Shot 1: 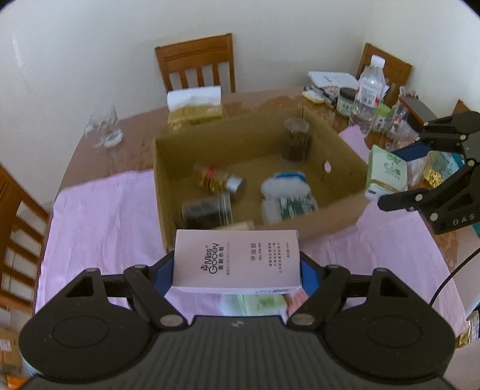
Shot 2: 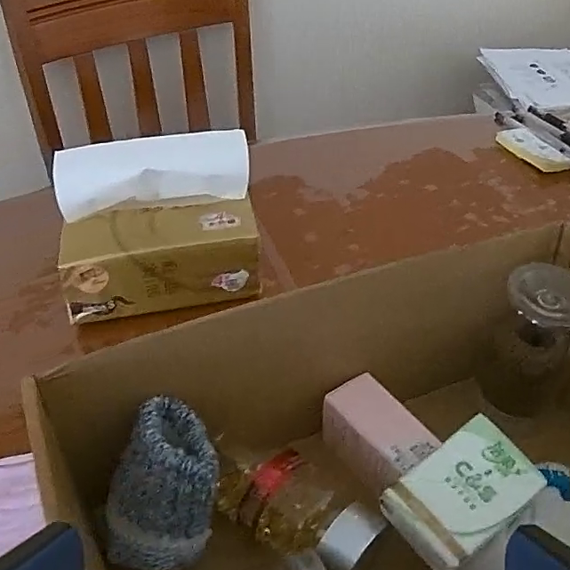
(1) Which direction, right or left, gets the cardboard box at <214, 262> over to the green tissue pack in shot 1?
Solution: right
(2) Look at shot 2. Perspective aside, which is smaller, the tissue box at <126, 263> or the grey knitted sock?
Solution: grey knitted sock
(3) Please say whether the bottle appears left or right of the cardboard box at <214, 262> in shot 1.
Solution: right
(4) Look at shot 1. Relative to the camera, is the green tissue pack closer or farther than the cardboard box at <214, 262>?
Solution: farther
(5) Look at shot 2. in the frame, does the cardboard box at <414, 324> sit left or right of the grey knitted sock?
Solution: right
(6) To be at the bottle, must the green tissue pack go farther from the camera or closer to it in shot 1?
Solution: farther
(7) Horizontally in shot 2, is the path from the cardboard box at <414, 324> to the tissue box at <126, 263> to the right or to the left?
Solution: left
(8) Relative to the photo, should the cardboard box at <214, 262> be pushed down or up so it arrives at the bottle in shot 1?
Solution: up
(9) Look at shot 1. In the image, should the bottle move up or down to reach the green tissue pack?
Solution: down
